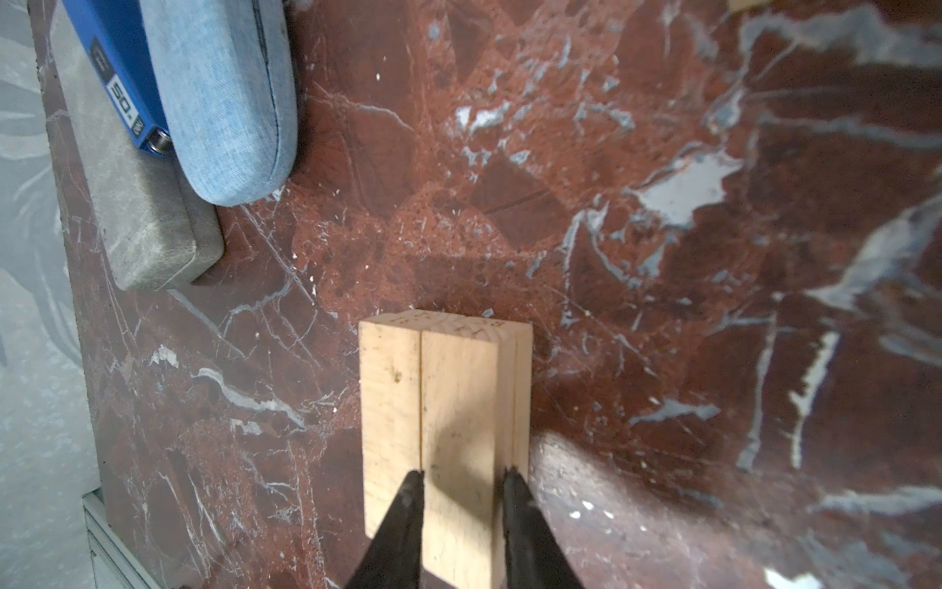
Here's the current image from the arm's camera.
**Give the two-axis move, ignoring depth, that centers the gripper on the blue fabric case @ column 217, row 43.**
3.4 in left; 4.3 in up

**how far forward along the tool axis is the blue fabric case @ column 217, row 43 relative to the finger tips**
3.4 in

